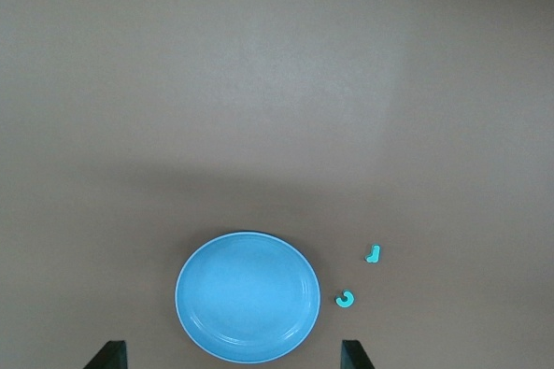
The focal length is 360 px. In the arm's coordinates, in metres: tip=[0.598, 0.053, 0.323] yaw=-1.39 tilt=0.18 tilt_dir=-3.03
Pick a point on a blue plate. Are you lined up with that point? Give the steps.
Blue plate: pixel (248, 289)
Spot straight below the gripper: (252, 192)
Gap right in the image ≈ -0.010 m
Gap up in the image ≈ -0.137 m
Image right, in the arm's axes = (cos(yaw), sin(yaw)) = (cos(-1.39), sin(-1.39)) = (0.180, -0.984)
Image up, in the arm's axes = (-sin(yaw), cos(yaw)) = (0.984, 0.180)
Move = gap right * image right + gap up * image up = -0.010 * (0.180, -0.984) + (-0.137) * (0.984, 0.180) = (-0.137, -0.015) m
Goal = tip + move = (0.598, 0.053) + (-0.137, -0.015) = (0.461, 0.038) m
Distance to move = sqrt((-0.137)^2 + (-0.015)^2) = 0.138 m
Lined up (within 0.02 m)? 0.138 >= 0.02, so no
